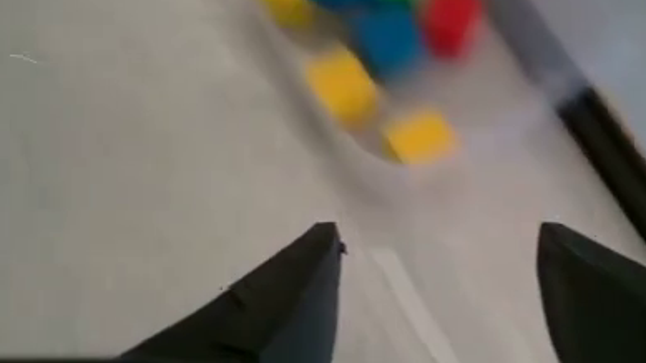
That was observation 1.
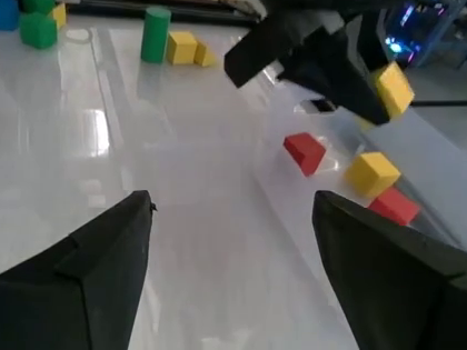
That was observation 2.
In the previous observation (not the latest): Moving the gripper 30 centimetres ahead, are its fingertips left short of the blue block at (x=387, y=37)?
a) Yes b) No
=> b
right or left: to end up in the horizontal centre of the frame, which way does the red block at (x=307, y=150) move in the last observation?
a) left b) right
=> a
